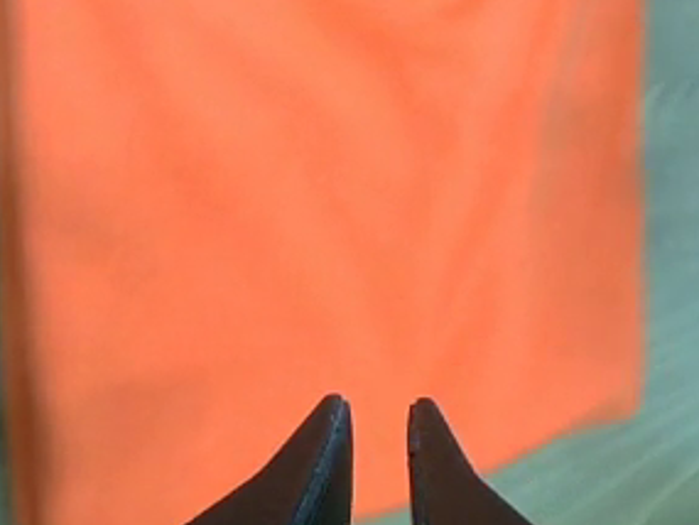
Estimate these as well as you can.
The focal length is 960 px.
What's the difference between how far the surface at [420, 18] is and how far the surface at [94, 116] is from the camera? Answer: About 3.0 inches.
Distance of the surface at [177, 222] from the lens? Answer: About 8.7 inches.
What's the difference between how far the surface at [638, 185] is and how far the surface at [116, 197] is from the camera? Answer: About 5.4 inches.
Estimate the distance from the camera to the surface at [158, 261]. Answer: About 8.6 inches.
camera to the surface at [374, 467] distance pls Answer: About 10.4 inches.
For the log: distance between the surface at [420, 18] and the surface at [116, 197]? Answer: About 4.5 inches.
